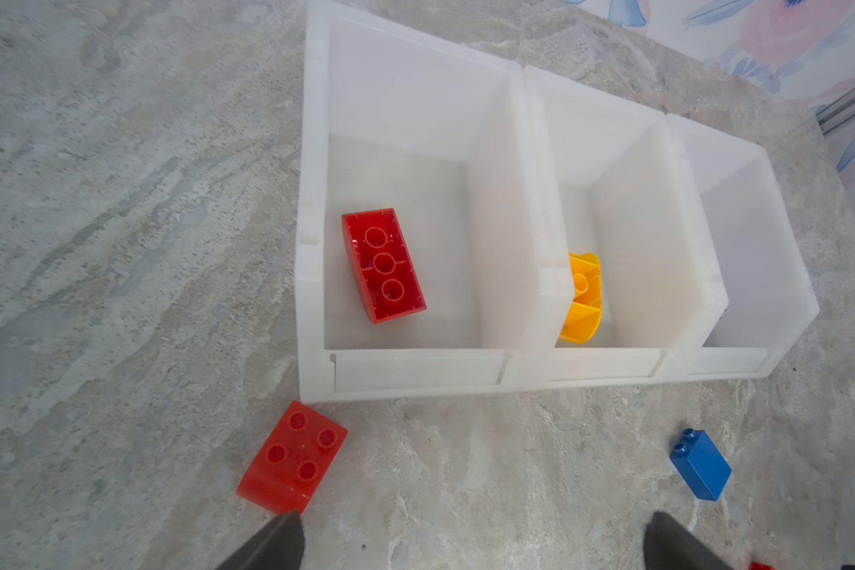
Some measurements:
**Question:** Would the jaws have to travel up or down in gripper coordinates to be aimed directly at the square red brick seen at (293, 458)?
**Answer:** down

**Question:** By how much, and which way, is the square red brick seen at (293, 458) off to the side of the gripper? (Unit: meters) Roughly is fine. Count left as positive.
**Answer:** +0.08

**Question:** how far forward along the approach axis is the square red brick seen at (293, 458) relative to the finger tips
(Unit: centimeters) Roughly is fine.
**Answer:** 7

